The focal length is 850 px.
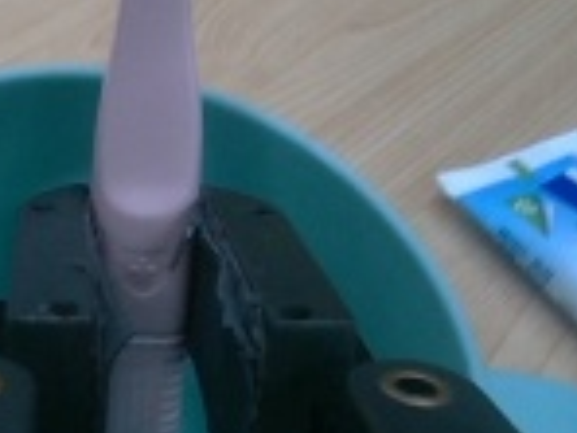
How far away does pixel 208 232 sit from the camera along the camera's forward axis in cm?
9.9

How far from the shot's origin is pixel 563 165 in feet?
0.906

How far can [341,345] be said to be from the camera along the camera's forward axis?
83mm

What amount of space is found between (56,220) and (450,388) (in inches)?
1.87

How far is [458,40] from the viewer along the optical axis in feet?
1.041

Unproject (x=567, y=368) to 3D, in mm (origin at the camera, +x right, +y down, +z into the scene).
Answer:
(71, 40, 241)

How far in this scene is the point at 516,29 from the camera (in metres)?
0.330

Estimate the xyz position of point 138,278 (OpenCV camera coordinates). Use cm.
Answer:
(-1.7, 0.7, 9.7)

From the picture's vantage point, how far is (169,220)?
9.5 cm

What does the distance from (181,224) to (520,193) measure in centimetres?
18.2

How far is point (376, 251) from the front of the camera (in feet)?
0.376

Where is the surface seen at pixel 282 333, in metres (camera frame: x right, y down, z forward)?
(-0.001, 0.011, 0.080)

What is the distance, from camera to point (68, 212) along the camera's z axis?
101mm

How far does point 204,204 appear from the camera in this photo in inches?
4.16
